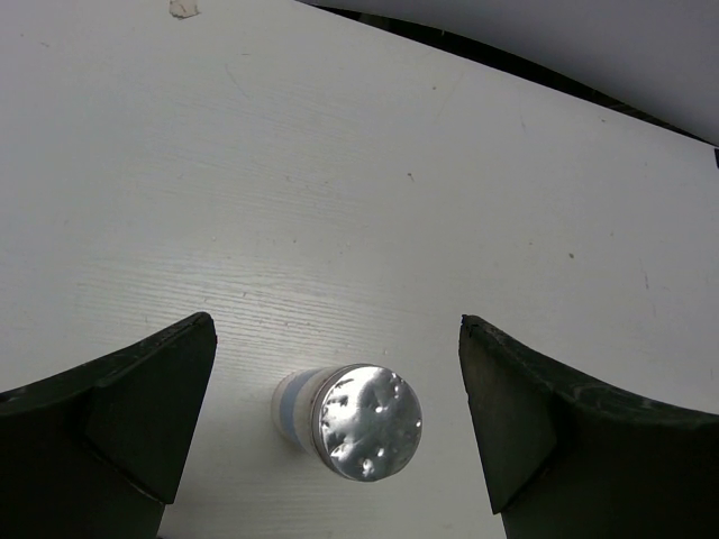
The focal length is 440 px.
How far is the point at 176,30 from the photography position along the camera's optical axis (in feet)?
1.309

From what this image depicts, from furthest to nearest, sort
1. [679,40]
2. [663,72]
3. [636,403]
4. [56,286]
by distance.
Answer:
1. [663,72]
2. [679,40]
3. [56,286]
4. [636,403]

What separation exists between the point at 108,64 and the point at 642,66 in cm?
59.4

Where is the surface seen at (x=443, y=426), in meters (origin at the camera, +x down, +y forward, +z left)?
(0.135, 0.390, -0.082)

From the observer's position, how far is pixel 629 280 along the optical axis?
0.506m

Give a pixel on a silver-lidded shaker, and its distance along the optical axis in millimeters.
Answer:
[360, 421], 218 millimeters

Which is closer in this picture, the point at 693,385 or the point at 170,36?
the point at 170,36

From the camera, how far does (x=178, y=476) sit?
0.395 feet

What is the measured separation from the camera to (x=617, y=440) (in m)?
0.061

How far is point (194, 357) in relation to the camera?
0.131 meters

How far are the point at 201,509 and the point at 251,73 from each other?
37.2 centimetres

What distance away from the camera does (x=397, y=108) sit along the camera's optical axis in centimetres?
45.7

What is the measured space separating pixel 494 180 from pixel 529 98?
0.433ft

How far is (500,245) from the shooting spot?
45.7 centimetres

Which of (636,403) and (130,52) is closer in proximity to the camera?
(636,403)

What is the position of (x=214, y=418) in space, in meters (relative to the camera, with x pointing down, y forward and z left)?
(0.110, 0.333, 0.104)

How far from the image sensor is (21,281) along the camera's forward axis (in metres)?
0.314

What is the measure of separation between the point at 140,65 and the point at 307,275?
234mm
